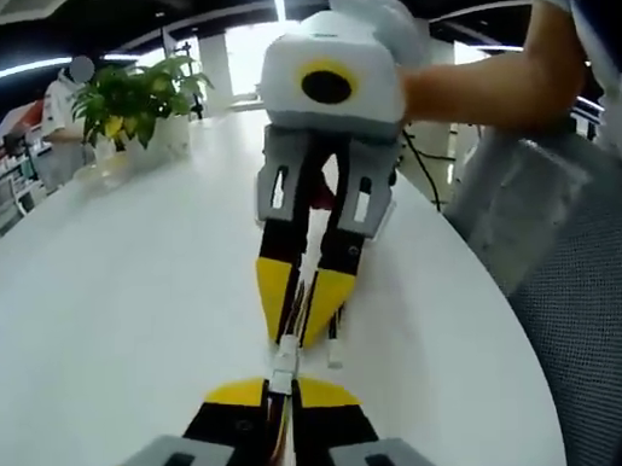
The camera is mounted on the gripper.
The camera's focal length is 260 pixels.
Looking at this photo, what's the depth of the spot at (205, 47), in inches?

169.2

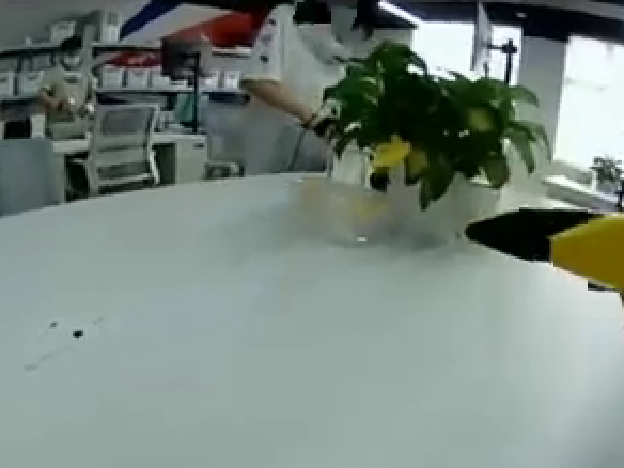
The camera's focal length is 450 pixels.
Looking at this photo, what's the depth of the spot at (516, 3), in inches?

199.0

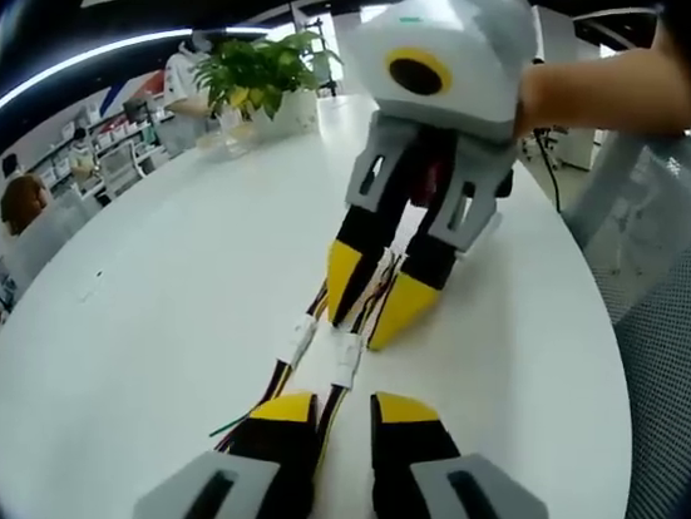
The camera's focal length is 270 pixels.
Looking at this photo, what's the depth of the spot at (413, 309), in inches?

5.2

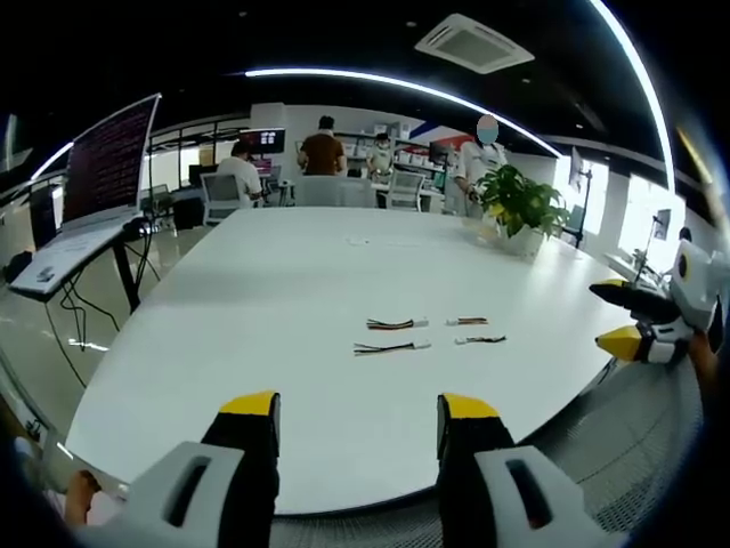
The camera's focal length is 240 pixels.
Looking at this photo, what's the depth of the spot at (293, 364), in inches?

10.2

